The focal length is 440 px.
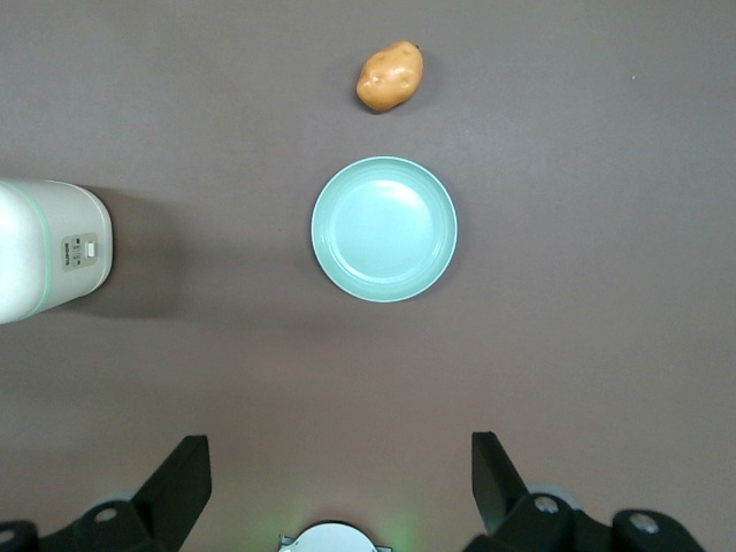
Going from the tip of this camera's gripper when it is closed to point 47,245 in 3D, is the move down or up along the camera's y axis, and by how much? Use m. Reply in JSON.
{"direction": "up", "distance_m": 0.089}

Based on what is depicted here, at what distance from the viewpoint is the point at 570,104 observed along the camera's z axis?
59.2 centimetres

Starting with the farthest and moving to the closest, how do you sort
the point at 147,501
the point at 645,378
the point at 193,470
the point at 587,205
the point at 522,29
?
the point at 645,378
the point at 587,205
the point at 522,29
the point at 193,470
the point at 147,501

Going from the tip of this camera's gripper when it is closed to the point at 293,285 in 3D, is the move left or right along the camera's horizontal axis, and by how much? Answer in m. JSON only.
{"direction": "left", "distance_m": 0.106}

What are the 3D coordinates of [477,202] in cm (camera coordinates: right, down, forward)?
(14.6, -10.3, 61.9)

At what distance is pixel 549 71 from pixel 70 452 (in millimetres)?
919

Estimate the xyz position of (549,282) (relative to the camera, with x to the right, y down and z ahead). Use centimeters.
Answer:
(25.4, 0.8, 63.9)

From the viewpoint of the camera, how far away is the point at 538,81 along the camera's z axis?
58.8cm

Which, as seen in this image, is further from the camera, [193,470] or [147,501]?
[193,470]

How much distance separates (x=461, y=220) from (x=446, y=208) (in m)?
0.034

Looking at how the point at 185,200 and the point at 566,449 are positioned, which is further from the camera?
the point at 566,449

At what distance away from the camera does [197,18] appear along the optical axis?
1.907ft

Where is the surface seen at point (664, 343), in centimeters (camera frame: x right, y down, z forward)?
(43.3, 9.9, 65.3)

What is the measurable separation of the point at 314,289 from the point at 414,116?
279mm

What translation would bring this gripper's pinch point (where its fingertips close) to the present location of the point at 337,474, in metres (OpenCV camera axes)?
(-0.047, 0.262, 0.549)

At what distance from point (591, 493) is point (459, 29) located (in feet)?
2.376

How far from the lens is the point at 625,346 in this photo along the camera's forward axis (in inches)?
25.79

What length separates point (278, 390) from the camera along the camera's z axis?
67.9 centimetres

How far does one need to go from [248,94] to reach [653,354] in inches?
27.31

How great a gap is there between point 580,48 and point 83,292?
739mm

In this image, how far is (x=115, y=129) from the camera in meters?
0.610

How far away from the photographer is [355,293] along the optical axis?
0.629 meters

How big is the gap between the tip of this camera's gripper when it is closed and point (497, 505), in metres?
0.062

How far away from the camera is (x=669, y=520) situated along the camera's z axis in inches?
3.48

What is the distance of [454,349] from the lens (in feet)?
2.166

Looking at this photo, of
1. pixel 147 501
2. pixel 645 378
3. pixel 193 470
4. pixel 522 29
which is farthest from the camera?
pixel 645 378

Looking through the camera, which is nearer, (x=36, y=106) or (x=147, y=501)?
(x=147, y=501)
